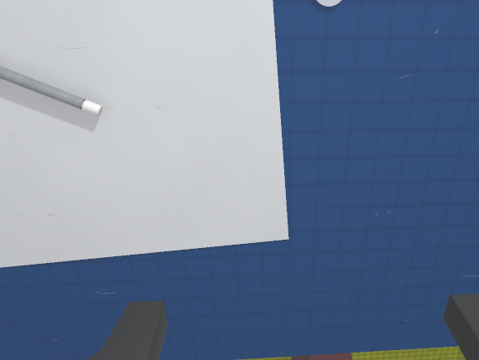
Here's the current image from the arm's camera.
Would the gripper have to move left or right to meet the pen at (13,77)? Left.
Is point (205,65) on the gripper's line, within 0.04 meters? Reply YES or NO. NO.
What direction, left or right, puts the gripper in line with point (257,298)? Left.
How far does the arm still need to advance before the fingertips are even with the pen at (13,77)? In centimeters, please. ~18.5 centimeters.
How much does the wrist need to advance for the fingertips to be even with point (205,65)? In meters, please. ~0.195 meters.
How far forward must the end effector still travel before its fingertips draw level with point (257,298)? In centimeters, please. ~19.4 centimeters.
